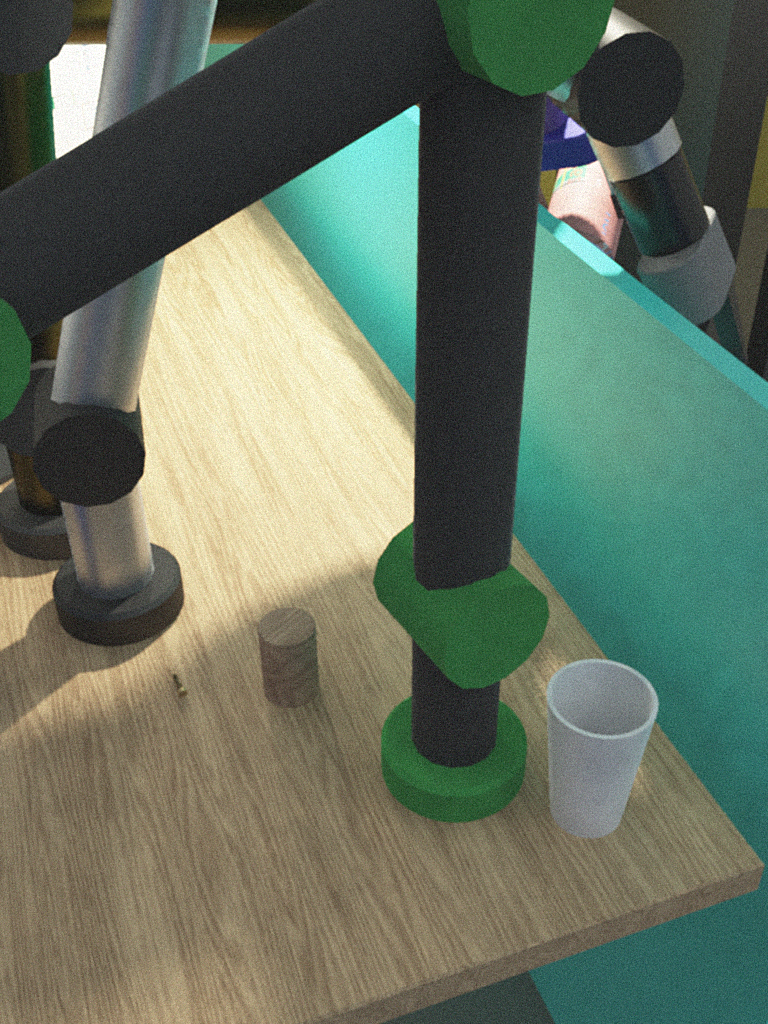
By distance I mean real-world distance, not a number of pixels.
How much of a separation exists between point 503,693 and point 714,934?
274 millimetres

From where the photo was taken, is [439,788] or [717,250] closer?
[439,788]

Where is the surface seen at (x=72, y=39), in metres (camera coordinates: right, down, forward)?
(-0.222, -0.337, 0.817)

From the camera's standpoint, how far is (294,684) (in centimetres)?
86.1

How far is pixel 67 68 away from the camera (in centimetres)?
110.6

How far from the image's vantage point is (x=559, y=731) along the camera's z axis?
72.3 cm

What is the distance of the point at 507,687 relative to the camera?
89.2cm

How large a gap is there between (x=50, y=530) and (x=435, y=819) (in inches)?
17.27

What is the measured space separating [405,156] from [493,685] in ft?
2.23

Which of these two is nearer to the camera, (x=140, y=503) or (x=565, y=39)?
(x=565, y=39)

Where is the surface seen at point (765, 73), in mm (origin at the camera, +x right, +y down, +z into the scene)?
(532, -611, 1599)

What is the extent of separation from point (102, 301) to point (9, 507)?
0.32m

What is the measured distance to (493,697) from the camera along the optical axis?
75.9cm

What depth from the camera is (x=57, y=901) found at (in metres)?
0.74

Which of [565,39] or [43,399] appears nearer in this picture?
[565,39]

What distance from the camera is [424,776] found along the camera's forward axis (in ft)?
2.55

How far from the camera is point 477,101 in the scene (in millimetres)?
518
